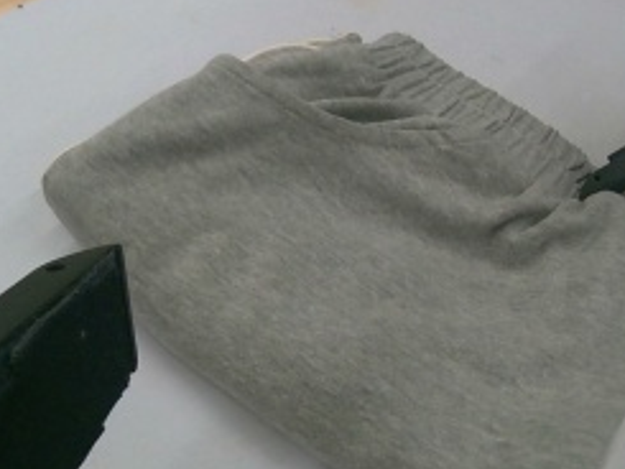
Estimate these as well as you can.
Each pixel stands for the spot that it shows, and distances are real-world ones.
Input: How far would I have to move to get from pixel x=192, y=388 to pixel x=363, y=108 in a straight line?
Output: 13.0 centimeters.
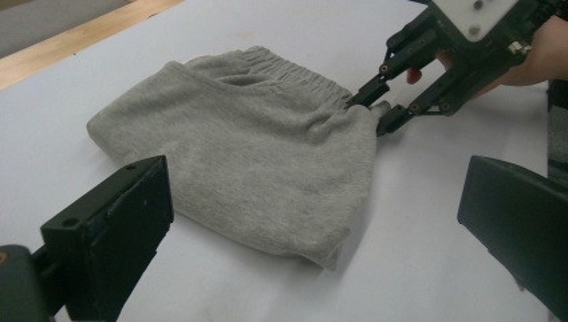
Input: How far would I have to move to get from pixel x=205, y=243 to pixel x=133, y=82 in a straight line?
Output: 21.2 centimeters.
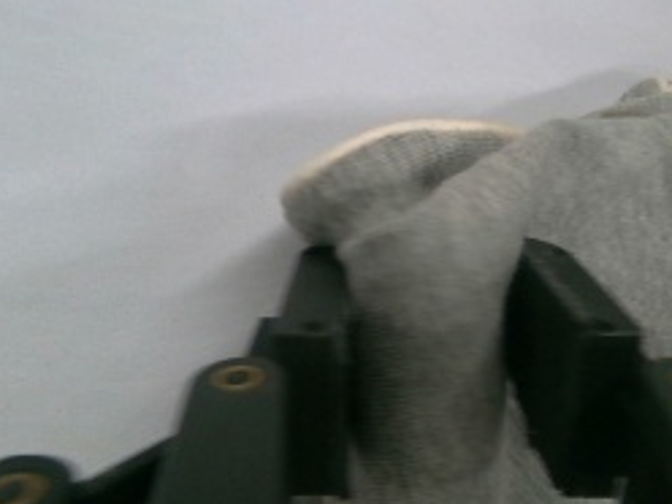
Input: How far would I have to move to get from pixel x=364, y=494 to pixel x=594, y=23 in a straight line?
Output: 16.6 centimeters.
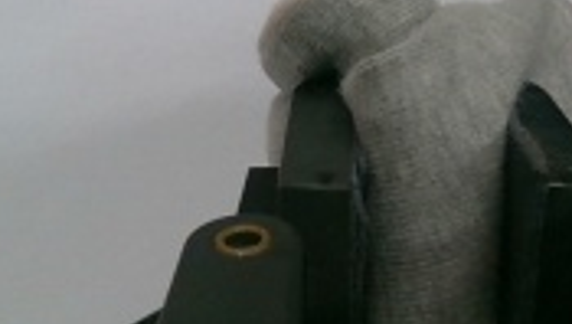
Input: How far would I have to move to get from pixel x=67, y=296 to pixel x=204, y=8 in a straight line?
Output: 13.6 centimeters.
